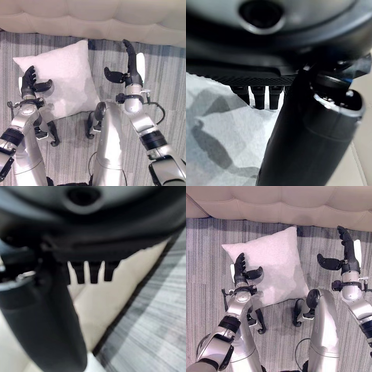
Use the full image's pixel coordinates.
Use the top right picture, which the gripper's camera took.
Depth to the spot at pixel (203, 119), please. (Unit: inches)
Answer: 5.5 inches.
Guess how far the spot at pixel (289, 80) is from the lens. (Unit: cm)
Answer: 8.3 centimeters.
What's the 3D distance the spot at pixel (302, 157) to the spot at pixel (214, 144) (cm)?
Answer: 11.7 centimeters.
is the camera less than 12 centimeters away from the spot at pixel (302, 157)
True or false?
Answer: True.
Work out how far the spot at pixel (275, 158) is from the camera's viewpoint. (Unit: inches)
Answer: 3.1 inches.
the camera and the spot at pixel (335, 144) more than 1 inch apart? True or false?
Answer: True.
